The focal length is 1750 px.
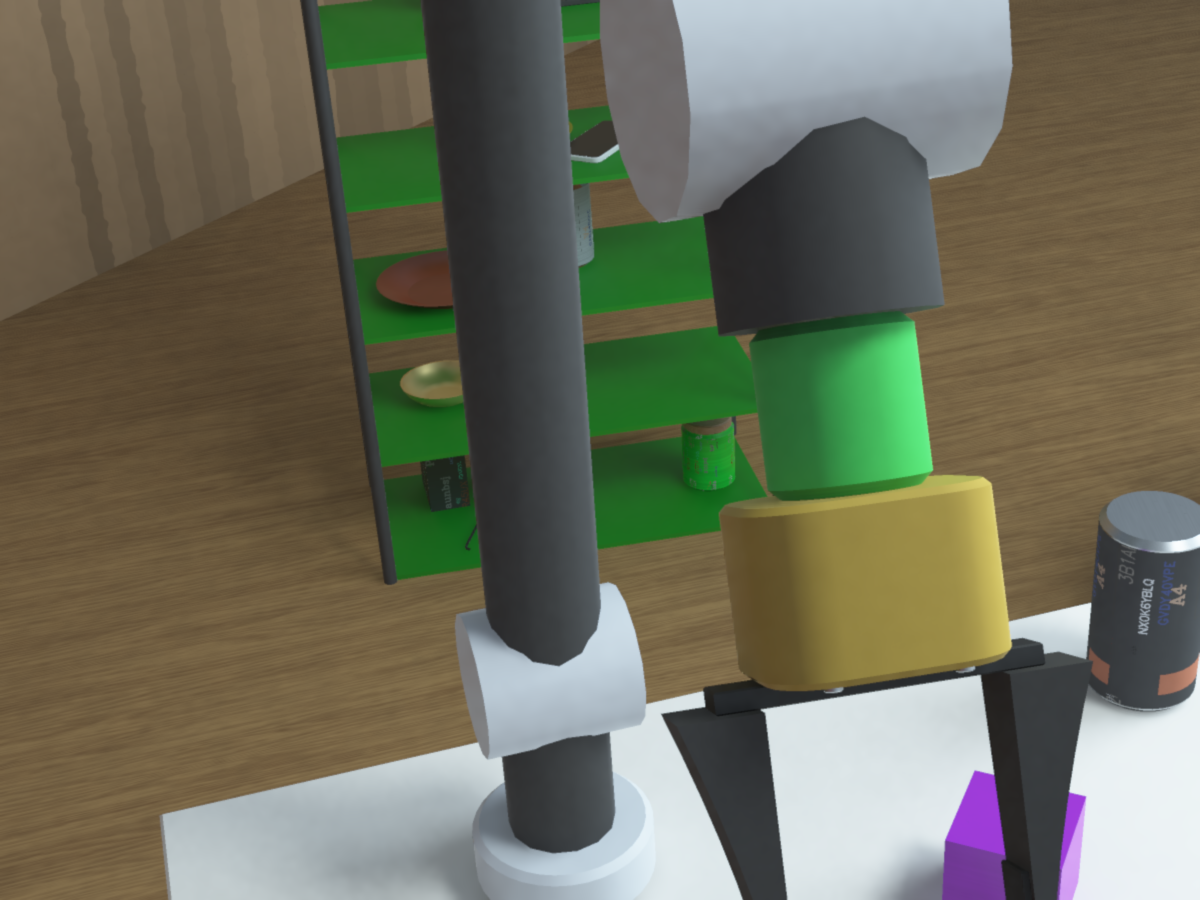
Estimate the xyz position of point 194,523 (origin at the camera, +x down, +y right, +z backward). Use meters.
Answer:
(0.115, -0.633, -2.735)

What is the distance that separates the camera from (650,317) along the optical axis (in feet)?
10.839

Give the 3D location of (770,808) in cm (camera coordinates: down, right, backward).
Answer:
(9.0, 4.3, -43.8)

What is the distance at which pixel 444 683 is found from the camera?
2329mm

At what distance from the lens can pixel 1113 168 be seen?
3.839 metres

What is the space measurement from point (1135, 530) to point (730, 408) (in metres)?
1.528

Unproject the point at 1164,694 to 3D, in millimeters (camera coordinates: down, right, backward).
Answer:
(147, 340, -1056)

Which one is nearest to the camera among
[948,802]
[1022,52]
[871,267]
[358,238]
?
[871,267]

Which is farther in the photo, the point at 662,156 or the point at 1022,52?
the point at 1022,52

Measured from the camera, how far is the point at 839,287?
1.383 feet

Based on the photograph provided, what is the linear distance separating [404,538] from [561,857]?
1734mm

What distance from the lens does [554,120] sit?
2.461 feet

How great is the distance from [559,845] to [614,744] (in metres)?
0.142

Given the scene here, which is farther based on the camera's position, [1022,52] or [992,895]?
[1022,52]

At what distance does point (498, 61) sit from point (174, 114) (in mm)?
3169

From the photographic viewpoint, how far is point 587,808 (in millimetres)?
929

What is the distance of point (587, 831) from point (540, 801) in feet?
0.111

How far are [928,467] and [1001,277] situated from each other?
3.025 m

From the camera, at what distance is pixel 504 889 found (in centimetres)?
93.7

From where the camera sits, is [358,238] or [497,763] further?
[358,238]

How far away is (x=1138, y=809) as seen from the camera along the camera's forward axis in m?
0.992

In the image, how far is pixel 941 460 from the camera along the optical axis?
276.8cm

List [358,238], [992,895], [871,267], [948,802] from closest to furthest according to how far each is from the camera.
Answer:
1. [871,267]
2. [992,895]
3. [948,802]
4. [358,238]
